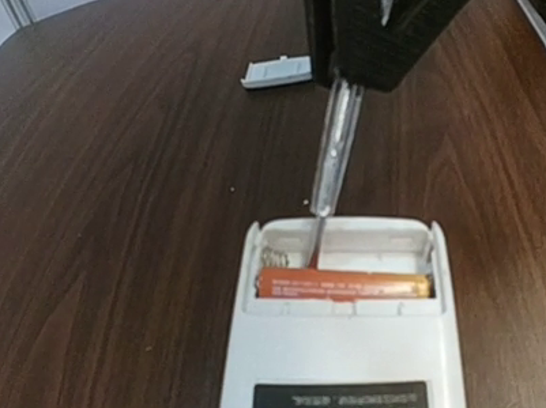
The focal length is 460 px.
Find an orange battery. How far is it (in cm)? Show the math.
Location: (277, 283)
Opposite edges: (259, 281), (430, 290)
Apparent span = √((430 − 259)² + (290 − 281)²) = 171 px
True span ≈ 4.3 cm
Distance from the camera = focal length × true span / apparent span = 460 × 4.3 / 171 = 11.6 cm
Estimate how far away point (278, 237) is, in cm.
12.5
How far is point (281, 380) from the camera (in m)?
0.094
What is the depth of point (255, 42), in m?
0.343
